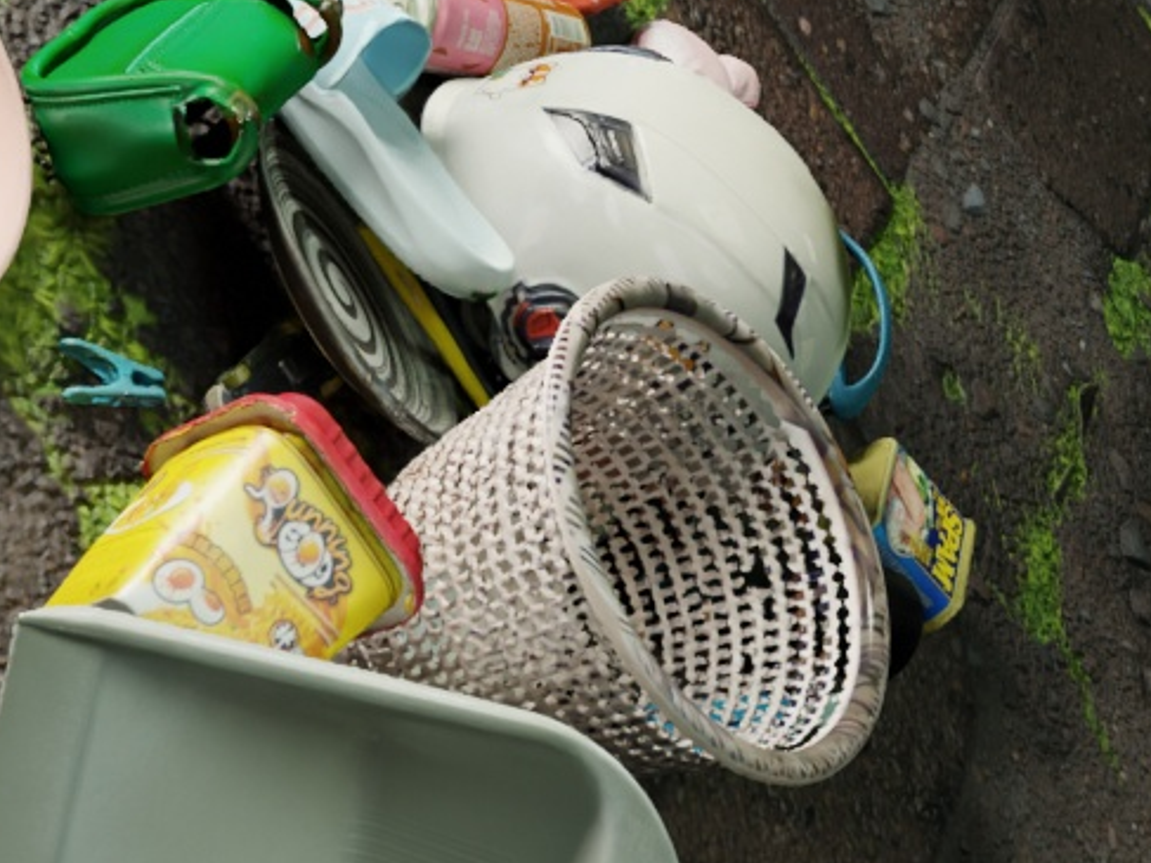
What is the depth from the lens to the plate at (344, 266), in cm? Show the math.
Opposite edges: (261, 144), (443, 435)
True span across the line of sight ≈ 16.6 cm
Span in pixels = √((443 - 261)² + (435 - 144)²) = 343 px
Focal length ≈ 2170 px
Depth = focal length × true span / span in pixels = 2170 × 16.6 / 343 = 105.0 cm
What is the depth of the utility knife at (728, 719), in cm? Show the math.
Opposite edges: (643, 732), (846, 716)
True span across the line of sight ≈ 11.2 cm
Span in pixels = √((846 - 643)² + (732 - 716)²) = 204 px
Depth = focal length × true span / span in pixels = 2170 × 11.2 / 204 = 119.1 cm
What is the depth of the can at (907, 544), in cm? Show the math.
Opposite edges: (865, 448), (961, 610)
True span across the line of sight ≈ 11.8 cm
Span in pixels = √((961 - 865)² + (610 - 448)²) = 188 px
Depth = focal length × true span / span in pixels = 2170 × 11.8 / 188 = 136.2 cm
